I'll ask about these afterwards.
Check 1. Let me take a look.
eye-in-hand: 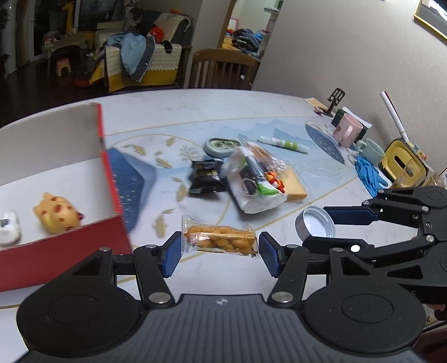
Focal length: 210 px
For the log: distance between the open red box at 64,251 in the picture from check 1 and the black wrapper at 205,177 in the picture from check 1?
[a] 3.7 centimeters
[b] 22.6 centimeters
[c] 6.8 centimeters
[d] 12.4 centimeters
b

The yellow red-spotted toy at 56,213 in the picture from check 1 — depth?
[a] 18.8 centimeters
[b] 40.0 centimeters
a

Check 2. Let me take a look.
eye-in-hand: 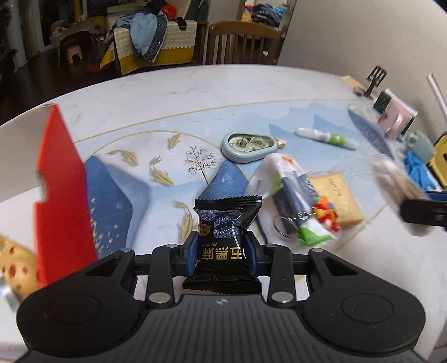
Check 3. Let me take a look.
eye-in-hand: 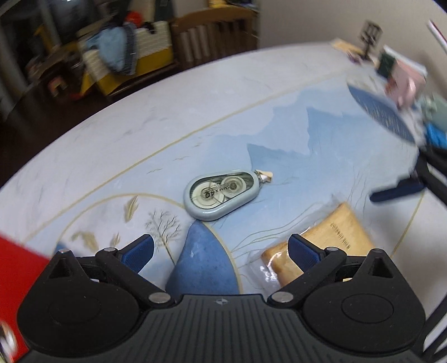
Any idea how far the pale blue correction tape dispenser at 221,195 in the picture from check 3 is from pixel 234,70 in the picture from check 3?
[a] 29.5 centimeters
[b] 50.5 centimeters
a

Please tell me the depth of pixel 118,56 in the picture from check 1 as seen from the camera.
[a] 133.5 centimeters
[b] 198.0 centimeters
a

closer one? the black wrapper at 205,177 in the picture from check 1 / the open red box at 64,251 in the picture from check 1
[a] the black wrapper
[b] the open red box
b

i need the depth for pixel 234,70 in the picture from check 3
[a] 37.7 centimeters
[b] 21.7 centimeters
a

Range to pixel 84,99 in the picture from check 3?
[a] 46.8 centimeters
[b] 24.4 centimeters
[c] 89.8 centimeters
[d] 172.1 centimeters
d

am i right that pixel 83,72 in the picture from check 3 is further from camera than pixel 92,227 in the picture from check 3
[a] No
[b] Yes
b

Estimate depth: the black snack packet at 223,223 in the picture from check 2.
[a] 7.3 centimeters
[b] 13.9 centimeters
b

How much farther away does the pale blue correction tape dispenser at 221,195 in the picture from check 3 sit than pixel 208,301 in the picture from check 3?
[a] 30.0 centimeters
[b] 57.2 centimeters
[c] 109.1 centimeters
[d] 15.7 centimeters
d

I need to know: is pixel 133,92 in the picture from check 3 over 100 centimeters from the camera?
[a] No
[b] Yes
b

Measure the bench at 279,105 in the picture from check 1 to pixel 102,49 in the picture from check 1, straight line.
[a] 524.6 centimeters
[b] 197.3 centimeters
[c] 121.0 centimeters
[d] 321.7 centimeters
b

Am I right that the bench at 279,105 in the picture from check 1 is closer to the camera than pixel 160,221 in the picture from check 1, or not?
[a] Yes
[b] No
b

